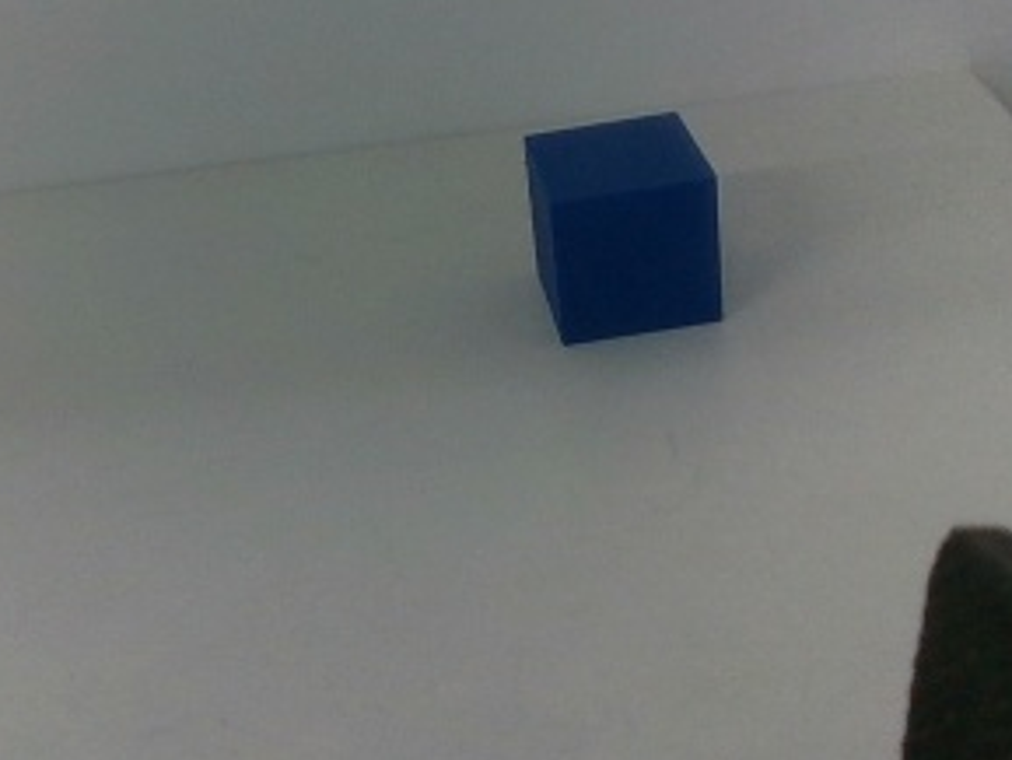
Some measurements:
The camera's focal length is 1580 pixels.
Measured across, the blue cube at (628,229) comes to 5.5cm.
From the lens, the blue cube at (628,229) is about 47.1cm away.
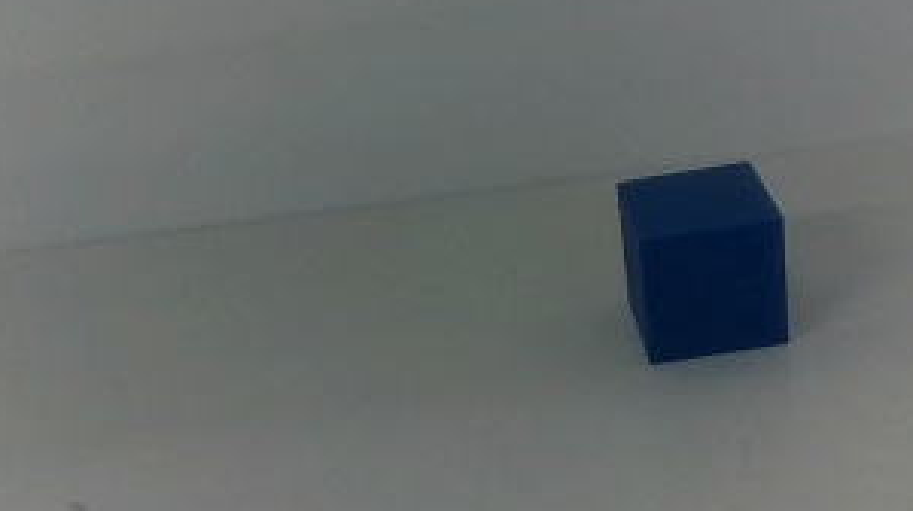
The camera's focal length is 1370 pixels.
From the lens, the blue cube at (701,260) is about 46.9cm away.
